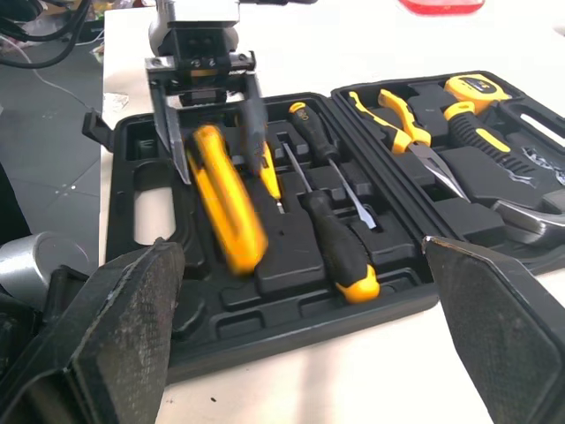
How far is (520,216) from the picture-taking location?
0.23m

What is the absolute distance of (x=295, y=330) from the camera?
0.566 feet

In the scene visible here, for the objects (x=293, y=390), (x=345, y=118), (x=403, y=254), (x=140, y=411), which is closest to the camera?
(x=140, y=411)

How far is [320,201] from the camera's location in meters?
0.24

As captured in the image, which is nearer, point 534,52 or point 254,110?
point 254,110

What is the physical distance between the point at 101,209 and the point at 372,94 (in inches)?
10.77

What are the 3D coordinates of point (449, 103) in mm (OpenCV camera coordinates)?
(162, -105, 333)

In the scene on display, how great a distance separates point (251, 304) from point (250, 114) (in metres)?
0.13

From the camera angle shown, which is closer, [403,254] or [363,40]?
[403,254]

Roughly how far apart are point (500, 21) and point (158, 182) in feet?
2.10

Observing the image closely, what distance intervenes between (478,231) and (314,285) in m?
0.11

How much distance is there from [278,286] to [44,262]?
0.28 meters

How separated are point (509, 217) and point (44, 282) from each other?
0.41 m

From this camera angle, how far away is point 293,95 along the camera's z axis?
33.6cm

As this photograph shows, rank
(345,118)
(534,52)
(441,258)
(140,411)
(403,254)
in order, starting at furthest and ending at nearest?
(534,52) > (345,118) > (403,254) > (441,258) > (140,411)

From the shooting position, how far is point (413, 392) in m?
0.17

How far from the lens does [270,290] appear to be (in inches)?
7.82

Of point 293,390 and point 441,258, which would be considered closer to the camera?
point 441,258

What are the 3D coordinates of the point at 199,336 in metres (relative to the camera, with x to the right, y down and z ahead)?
(-0.044, 0.066, 0.185)

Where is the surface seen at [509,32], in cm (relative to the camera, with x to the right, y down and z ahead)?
(36.6, -28.9, 55.2)

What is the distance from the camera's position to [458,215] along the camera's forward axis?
22.7cm

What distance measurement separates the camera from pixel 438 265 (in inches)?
3.67

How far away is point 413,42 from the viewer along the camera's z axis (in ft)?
1.69
